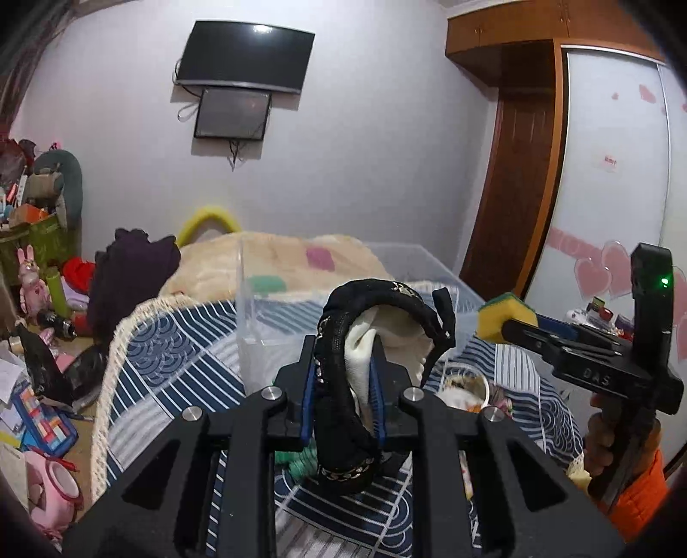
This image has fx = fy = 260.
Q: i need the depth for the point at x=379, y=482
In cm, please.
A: ~15.8 centimetres
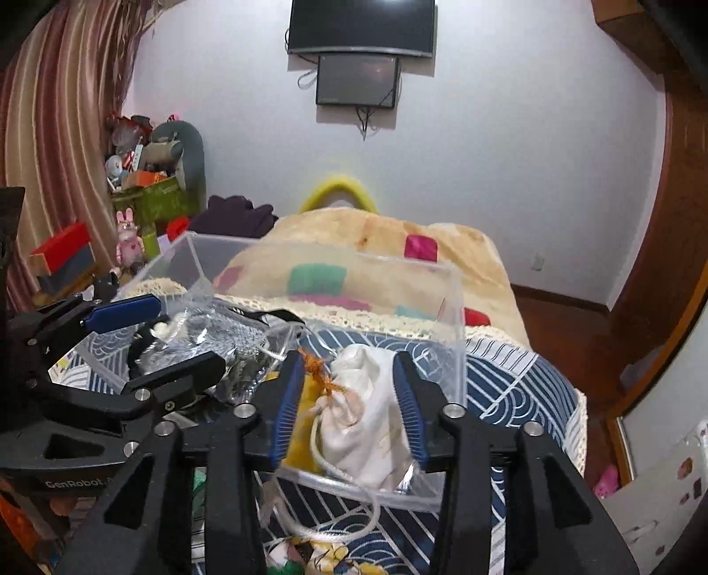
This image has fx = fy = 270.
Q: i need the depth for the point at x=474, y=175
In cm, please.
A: ~124.3 centimetres
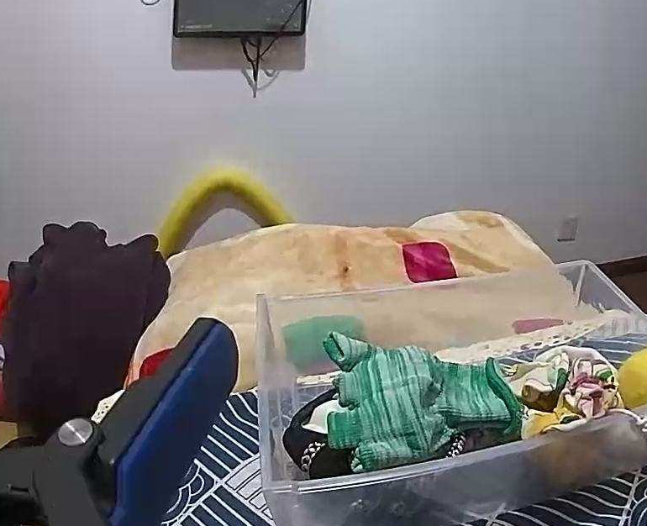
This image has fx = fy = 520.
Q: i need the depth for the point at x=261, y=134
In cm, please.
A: ~156.4 centimetres
